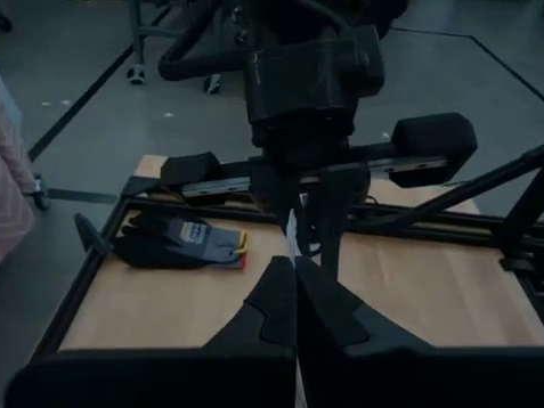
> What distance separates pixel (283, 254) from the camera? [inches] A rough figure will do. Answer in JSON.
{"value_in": 26}
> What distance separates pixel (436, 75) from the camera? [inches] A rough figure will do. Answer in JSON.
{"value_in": 139}
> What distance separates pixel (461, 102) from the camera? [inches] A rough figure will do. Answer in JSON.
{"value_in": 123}
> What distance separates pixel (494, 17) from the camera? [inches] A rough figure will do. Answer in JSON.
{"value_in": 207}
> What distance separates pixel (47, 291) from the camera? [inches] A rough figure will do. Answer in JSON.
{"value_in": 52}
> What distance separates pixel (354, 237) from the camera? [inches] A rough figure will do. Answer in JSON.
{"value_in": 28}
